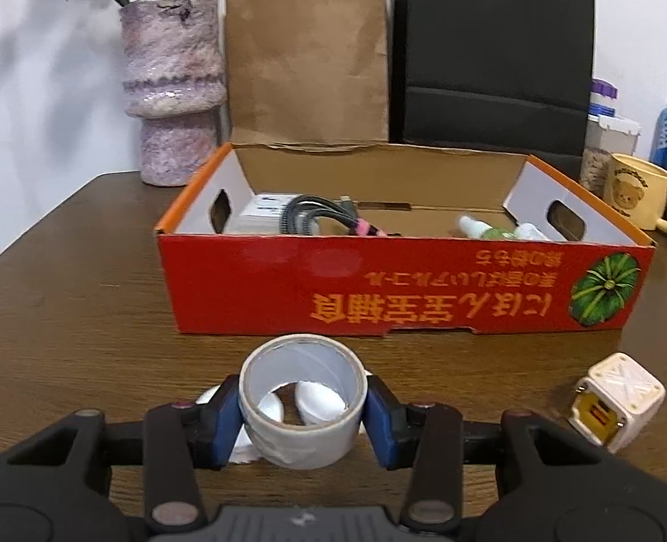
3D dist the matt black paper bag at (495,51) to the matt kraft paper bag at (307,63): 23 centimeters.
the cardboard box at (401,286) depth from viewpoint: 25 centimeters.
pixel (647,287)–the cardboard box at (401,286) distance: 28 centimeters.
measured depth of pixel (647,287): 34 centimeters.
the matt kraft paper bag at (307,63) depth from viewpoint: 50 centimeters.
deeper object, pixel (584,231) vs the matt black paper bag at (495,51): The matt black paper bag at (495,51).
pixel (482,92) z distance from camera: 48 centimeters.
